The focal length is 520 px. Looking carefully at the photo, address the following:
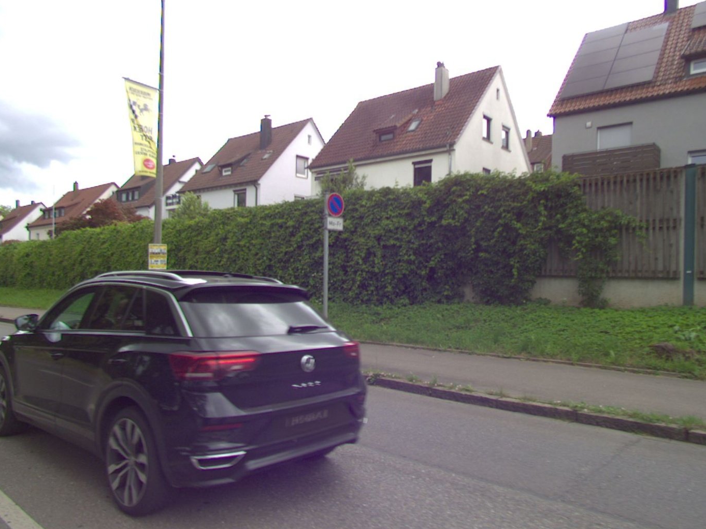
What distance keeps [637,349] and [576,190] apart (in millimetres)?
3668

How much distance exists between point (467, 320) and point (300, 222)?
609 centimetres

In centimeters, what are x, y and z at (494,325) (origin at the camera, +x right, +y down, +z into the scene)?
(317, 132, 1153)

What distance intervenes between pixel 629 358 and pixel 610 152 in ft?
45.5

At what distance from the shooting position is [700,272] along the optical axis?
9343 millimetres

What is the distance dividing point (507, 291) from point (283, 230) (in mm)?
7502

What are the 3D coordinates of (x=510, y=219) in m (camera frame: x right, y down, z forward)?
(3.47, -0.97, 11.38)

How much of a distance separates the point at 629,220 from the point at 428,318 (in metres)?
4.95

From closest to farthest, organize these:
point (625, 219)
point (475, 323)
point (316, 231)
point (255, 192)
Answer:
1. point (625, 219)
2. point (475, 323)
3. point (316, 231)
4. point (255, 192)

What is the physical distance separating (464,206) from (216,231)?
9.95m

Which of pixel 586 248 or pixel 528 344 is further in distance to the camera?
pixel 586 248

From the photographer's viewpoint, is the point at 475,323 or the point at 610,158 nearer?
the point at 475,323

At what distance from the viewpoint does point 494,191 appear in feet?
38.2

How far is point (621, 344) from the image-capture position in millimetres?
8302

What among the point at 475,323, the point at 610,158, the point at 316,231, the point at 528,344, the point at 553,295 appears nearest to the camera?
the point at 528,344

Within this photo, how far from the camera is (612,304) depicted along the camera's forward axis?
33.8 feet

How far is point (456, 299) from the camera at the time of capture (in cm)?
1252

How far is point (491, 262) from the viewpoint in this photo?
460 inches

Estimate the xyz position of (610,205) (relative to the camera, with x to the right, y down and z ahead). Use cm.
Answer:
(516, -115, 1031)

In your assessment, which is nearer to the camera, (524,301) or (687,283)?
(687,283)

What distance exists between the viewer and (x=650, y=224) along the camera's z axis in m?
9.78

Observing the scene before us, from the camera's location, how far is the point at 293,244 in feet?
51.2

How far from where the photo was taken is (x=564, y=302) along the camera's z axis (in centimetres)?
1093
